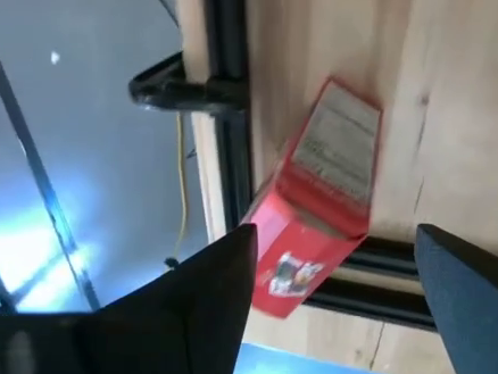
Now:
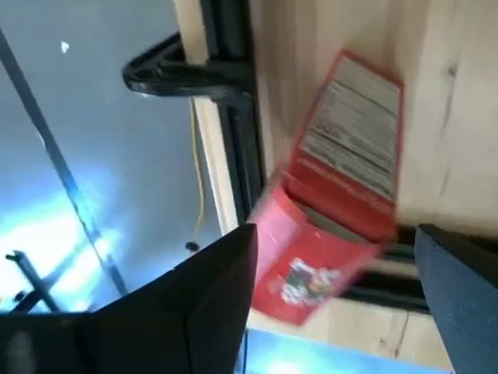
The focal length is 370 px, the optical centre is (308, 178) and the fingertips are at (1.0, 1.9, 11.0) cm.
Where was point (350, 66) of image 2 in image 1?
[336, 91]
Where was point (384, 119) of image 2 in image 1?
[364, 139]
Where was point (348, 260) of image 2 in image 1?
[330, 255]
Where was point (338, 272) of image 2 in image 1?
[321, 266]
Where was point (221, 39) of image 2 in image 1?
[221, 60]
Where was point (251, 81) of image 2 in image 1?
[246, 100]
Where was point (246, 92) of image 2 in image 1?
[242, 109]
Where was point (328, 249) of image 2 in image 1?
[313, 244]
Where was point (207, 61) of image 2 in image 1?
[207, 80]
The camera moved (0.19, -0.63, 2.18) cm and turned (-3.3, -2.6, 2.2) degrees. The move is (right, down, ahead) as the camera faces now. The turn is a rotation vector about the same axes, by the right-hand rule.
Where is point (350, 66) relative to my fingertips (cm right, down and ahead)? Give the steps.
Same point in image 1: (336, 91)
Lens distortion: small
Without the rotation = (336, 91) rotated by (3.3, 2.6, -2.2) degrees = (350, 66)
Disparity in x = 350 − 350 = 0 px, too small to triangulate
Depth ≈ 19.0 cm
Right of the camera = (x − centre x) × depth / focal length = (350 − 308) × 19.0 / 370 = 2.2 cm
Down from the camera = (y − centre y) × depth / focal length = (66 − 178) × 19.0 / 370 = -5.8 cm
Offset = (right, down, depth) − fingertips = (2.2, -5.8, 19.0) − (1.0, 1.9, 11.0) = (1.2, -7.7, 8.0) cm
Between the fingers? no
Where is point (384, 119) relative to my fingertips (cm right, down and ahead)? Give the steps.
Same point in image 1: (364, 139)
Lens distortion: small
Without the rotation = (364, 139) rotated by (3.3, 2.6, -2.2) degrees = (380, 114)
Disparity in y = 114 − 119 = -5 px, too small to triangulate
Depth ≈ 16.2 cm
Right of the camera = (x − centre x) × depth / focal length = (384 − 308) × 16.2 / 370 = 3.3 cm
Down from the camera = (y − centre y) × depth / focal length = (119 − 178) × 16.2 / 370 = -2.6 cm
Offset = (right, down, depth) − fingertips = (3.3, -2.6, 16.2) − (1.0, 1.9, 11.0) = (2.3, -4.5, 5.2) cm
Between the fingers? no
